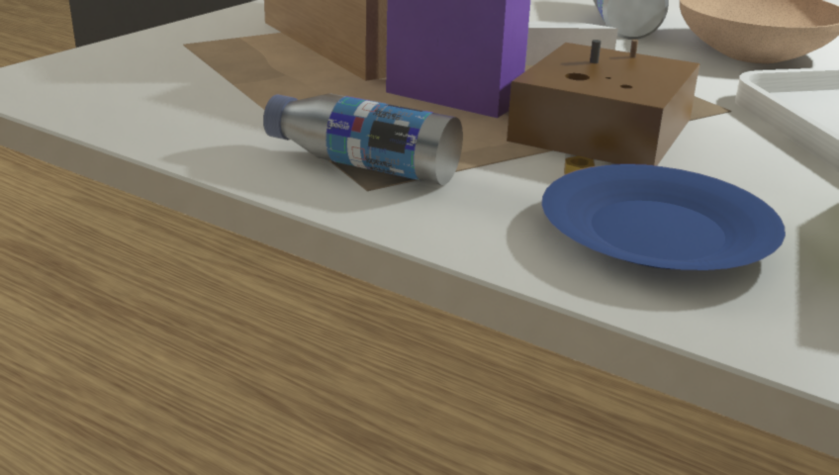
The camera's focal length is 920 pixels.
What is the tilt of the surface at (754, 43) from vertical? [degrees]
38 deg.
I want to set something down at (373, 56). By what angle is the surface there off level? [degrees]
90 deg.
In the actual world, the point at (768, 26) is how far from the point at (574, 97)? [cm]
28.2 cm.
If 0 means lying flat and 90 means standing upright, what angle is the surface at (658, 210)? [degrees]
0 deg.
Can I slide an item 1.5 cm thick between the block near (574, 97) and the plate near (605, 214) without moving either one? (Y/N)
Y.
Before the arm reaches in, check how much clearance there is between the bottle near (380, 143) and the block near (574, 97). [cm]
6.7 cm.
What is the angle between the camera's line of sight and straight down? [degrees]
62 deg.
